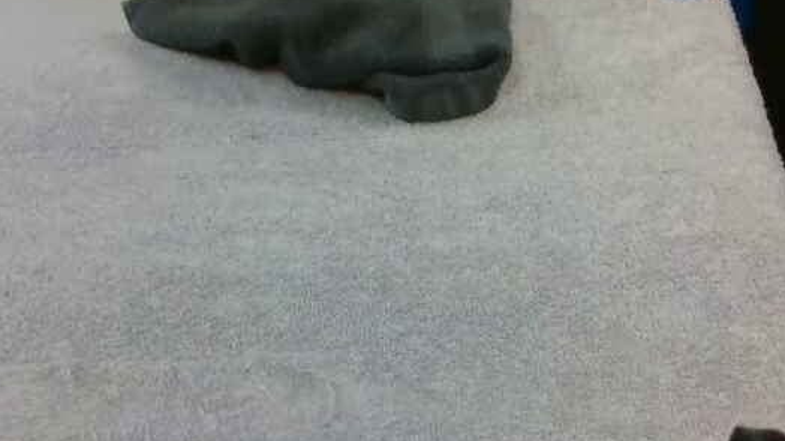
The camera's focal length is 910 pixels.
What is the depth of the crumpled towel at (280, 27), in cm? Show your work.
True size ≈ 25.3 cm
Opposite edges: (131, 27), (510, 27)
Size in the image = 510 - 131 = 379 px
Depth = focal length * true size / size in the image = 910 * 25.3 / 379 = 60.7 cm
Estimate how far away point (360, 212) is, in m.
0.491
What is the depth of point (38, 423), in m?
0.406
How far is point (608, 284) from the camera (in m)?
0.446
